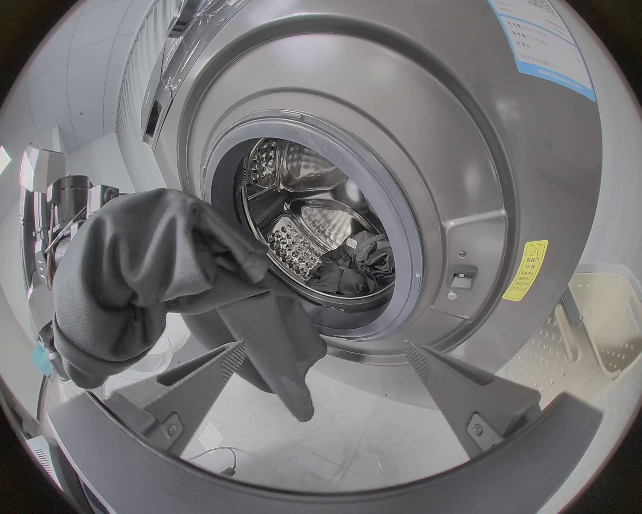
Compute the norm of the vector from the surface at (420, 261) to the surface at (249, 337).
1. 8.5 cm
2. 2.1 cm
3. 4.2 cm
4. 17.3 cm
4.
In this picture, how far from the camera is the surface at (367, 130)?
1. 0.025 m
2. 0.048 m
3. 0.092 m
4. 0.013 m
3.
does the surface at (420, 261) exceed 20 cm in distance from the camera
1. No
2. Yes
1.
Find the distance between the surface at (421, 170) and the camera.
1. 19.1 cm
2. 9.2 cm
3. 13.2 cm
2.
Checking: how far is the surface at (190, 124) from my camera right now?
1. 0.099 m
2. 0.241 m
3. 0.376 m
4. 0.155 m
4.
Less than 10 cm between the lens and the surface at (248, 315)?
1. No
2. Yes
1.
